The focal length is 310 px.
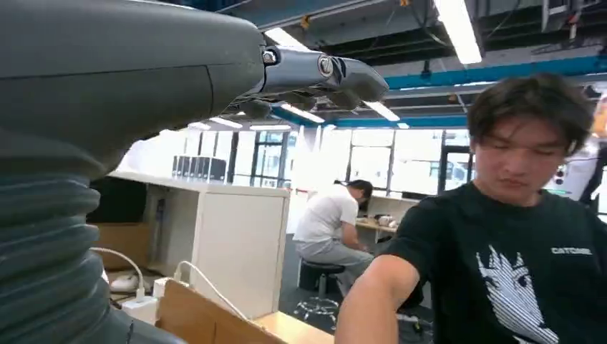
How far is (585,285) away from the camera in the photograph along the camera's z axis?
527 mm

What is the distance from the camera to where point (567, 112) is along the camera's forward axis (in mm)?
486

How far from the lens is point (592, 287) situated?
52.6cm

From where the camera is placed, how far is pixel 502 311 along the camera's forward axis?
537 mm

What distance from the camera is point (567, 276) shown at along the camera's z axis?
531 millimetres

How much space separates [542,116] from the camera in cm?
49.2

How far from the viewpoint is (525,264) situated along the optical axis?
54.5cm
